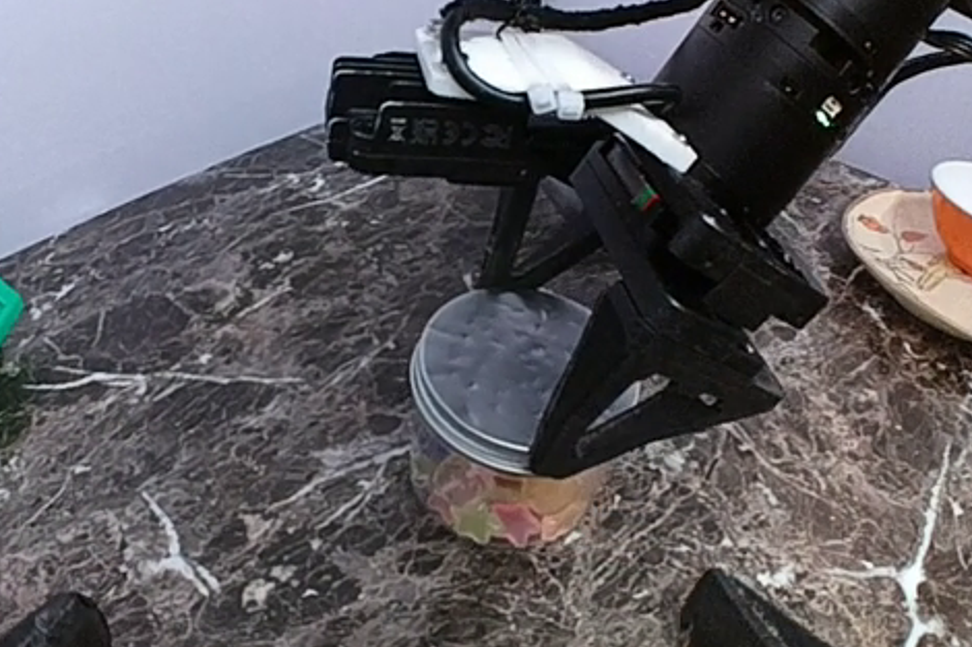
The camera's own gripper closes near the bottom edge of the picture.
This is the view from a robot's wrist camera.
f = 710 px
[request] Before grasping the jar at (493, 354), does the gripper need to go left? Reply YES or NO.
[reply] NO.
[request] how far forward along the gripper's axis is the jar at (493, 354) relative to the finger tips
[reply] About 0.155 meters.
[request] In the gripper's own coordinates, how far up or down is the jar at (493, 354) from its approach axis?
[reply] Down: 0.047 meters.
